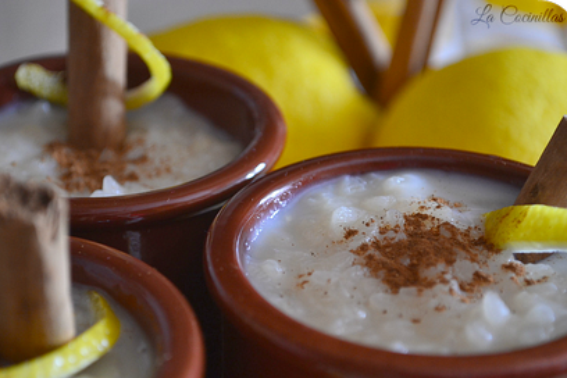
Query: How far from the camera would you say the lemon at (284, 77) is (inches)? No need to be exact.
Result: ~13 in.
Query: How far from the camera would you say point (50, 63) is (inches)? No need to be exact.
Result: ~12 in.
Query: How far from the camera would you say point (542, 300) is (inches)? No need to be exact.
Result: ~9 in.
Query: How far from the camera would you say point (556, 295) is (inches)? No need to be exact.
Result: ~9 in.
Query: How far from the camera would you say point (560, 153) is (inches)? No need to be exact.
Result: ~9 in.
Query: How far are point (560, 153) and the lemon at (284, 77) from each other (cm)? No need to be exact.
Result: ~11 cm.
